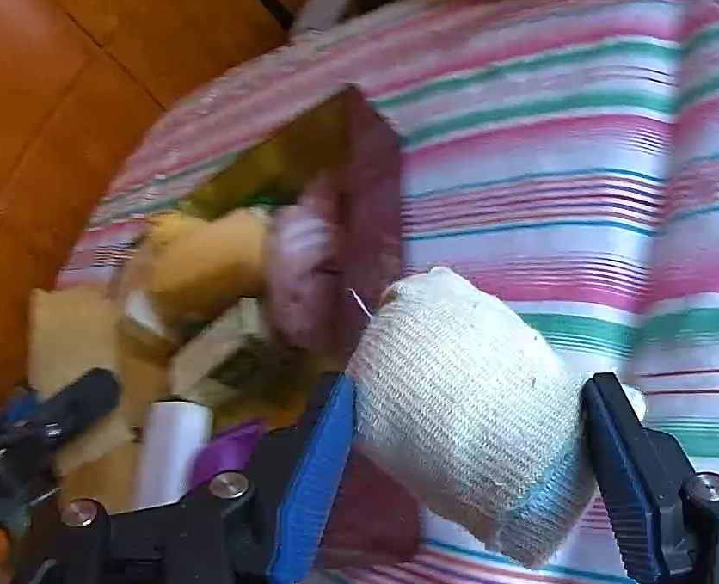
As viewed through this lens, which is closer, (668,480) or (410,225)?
(668,480)

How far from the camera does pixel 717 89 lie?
0.206m

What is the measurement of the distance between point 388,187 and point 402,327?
18.5 cm

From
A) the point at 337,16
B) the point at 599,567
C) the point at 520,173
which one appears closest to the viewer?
the point at 599,567

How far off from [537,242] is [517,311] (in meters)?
0.036

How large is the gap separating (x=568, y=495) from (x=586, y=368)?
106mm

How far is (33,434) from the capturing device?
176 millimetres

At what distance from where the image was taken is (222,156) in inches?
21.73

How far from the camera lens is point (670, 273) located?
0.612ft

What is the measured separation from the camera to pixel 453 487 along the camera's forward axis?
0.107m

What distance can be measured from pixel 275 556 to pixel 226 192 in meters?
0.363

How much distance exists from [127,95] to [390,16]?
0.727 meters

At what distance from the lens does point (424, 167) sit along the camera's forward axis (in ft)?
1.032

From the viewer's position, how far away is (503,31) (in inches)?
13.34

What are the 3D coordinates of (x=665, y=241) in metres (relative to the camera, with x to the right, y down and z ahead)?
(0.128, -0.020, 0.197)

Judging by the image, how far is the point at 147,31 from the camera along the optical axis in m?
0.976

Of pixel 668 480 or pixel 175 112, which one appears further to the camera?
pixel 175 112

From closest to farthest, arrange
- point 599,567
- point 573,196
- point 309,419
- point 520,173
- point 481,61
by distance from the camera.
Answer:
point 309,419, point 599,567, point 573,196, point 520,173, point 481,61

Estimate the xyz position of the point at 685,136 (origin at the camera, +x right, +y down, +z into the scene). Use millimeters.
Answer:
(155, -74, 211)

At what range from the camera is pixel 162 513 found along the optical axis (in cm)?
8.3

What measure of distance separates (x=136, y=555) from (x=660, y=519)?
0.274 ft

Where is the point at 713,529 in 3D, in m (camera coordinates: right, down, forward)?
(0.052, 0.039, 0.062)

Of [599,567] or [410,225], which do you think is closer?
[599,567]
